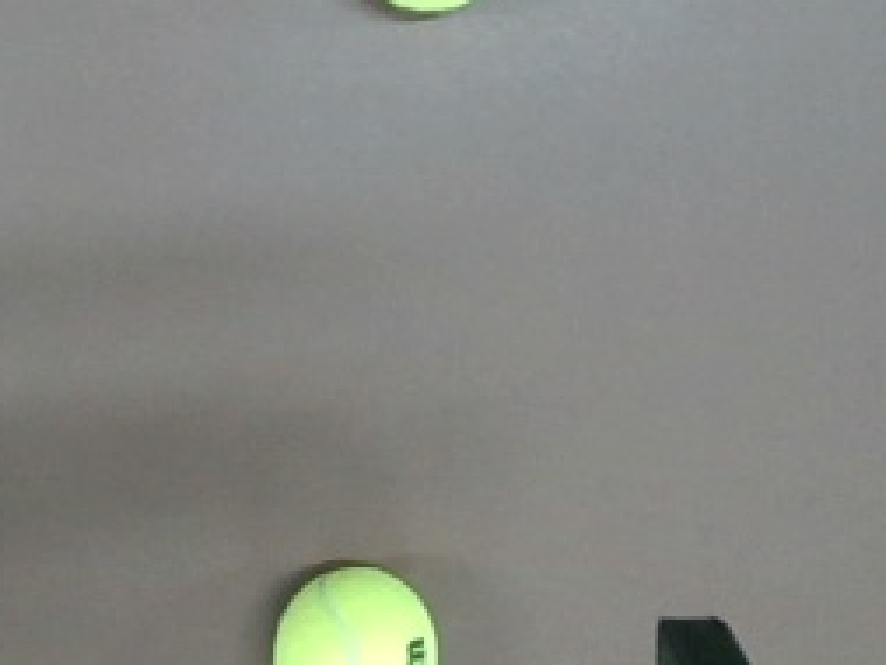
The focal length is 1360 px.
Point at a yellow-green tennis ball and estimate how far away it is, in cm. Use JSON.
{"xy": [358, 652], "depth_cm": 51.6}
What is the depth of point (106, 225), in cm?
56.9
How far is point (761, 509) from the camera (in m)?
0.579
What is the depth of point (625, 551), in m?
0.579
